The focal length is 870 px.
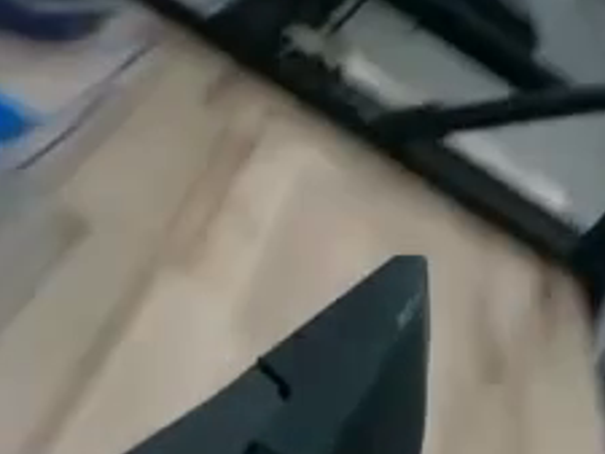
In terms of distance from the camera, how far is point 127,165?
1.985 feet

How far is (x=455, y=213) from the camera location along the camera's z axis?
2.662ft

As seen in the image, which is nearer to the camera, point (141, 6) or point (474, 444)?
point (474, 444)

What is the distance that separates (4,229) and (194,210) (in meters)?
0.14

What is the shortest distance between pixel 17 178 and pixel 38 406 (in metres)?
0.16

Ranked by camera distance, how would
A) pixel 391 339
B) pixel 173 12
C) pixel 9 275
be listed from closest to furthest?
pixel 391 339 → pixel 9 275 → pixel 173 12

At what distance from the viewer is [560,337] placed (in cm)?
71.6

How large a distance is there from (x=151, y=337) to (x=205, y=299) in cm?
5.7

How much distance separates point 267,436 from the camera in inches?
2.58

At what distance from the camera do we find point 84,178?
0.56 m

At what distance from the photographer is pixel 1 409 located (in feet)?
1.33

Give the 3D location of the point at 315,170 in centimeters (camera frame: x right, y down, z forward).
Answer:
(1.4, -4.9, 75.3)

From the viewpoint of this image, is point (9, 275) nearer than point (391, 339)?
No

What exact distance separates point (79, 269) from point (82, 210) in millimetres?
52

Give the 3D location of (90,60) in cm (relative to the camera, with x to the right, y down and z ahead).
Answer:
(-15.4, -12.5, 67.9)

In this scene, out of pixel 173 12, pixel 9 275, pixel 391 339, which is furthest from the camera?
pixel 173 12

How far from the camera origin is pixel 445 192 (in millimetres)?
826

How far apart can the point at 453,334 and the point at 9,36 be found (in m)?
0.37

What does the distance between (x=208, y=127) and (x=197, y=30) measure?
0.12 metres

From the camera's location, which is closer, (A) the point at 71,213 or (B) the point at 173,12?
(A) the point at 71,213

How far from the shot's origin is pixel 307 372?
0.248 ft

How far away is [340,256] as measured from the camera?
0.67m

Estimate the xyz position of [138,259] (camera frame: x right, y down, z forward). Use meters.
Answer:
(-0.091, 0.017, 0.534)
